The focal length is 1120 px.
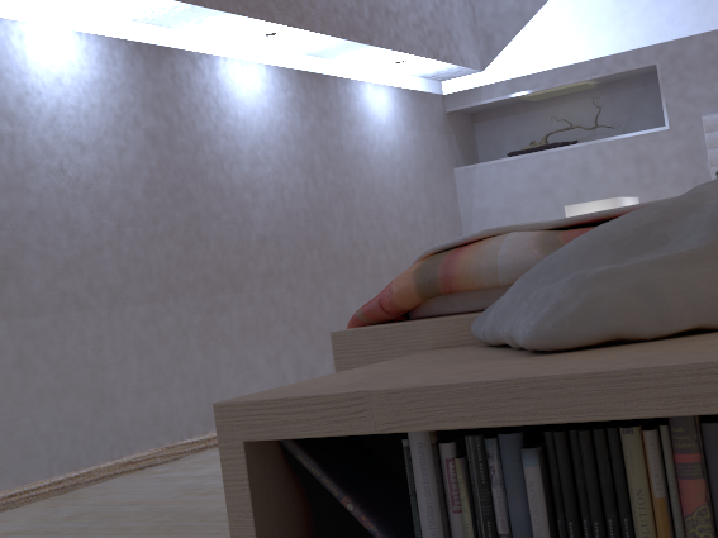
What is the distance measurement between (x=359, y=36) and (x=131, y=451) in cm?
187

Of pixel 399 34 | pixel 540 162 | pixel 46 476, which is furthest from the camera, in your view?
pixel 540 162

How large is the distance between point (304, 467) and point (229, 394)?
2.13m

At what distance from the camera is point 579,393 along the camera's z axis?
124cm

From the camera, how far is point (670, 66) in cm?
482

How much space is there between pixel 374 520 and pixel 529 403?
0.33 meters

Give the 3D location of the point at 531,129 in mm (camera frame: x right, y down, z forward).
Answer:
(835, -676, 5469)

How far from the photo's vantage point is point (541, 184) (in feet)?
16.9

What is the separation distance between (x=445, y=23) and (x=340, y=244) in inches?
48.5

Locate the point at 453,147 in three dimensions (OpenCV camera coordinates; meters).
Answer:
(0.45, -0.58, 5.39)

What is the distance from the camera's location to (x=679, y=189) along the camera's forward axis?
15.8ft

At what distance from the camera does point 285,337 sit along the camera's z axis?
4000 mm

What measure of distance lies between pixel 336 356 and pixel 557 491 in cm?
87

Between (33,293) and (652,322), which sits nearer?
(652,322)

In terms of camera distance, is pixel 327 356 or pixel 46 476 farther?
pixel 327 356

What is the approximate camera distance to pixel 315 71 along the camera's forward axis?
4.41m

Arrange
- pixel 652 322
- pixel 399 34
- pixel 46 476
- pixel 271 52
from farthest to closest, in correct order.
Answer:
pixel 399 34 > pixel 271 52 > pixel 46 476 > pixel 652 322

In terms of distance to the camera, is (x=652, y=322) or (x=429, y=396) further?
(x=652, y=322)

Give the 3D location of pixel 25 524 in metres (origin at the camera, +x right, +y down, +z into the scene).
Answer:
(-0.77, 0.59, 2.58)

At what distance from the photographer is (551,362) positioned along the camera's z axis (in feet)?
4.66

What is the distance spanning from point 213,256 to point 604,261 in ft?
7.16

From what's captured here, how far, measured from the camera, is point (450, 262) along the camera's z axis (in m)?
2.14

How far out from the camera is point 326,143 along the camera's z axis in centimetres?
440
